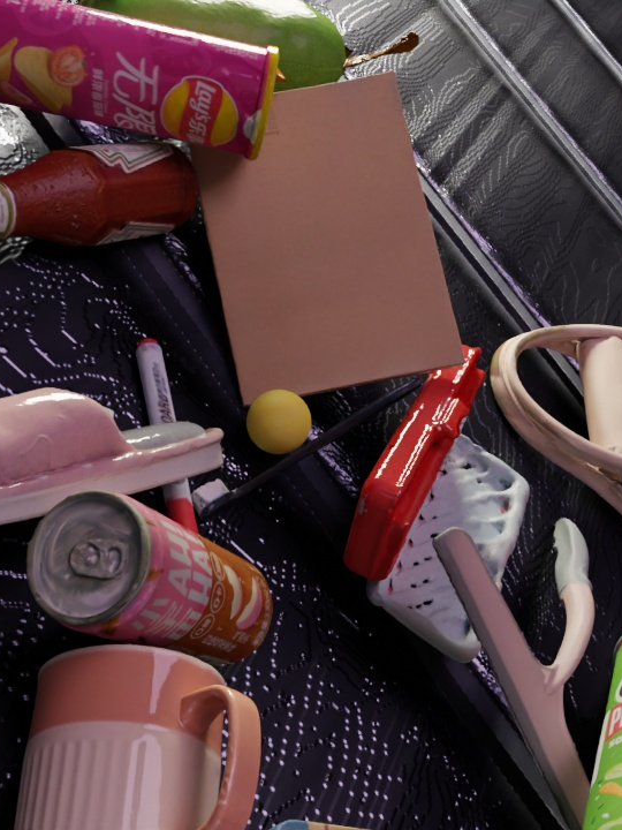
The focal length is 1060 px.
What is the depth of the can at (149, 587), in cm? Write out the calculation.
Edge pixels: (29, 542), (272, 615)
True size ≈ 11.6 cm
Size in pixels = √((272 − 29)² + (615 − 542)²) = 254 px
Depth = focal length × true size ÷ size in pixels = 1060 × 11.6 ÷ 254 = 48.4 cm
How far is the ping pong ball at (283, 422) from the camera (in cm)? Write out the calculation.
Edge pixels: (277, 389), (277, 455)
True size ≈ 4.1 cm
Size in pixels = 455 − 389 = 66 px
Depth = focal length × true size ÷ size in pixels = 1060 × 4.1 ÷ 66 = 65.8 cm
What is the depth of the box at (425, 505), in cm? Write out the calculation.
Edge pixels: (479, 351), (391, 615)
True size ≈ 18.1 cm
Size in pixels = √((479 − 391)² + (615 − 351)²) = 278 px
Depth = focal length × true size ÷ size in pixels = 1060 × 18.1 ÷ 278 = 69.0 cm
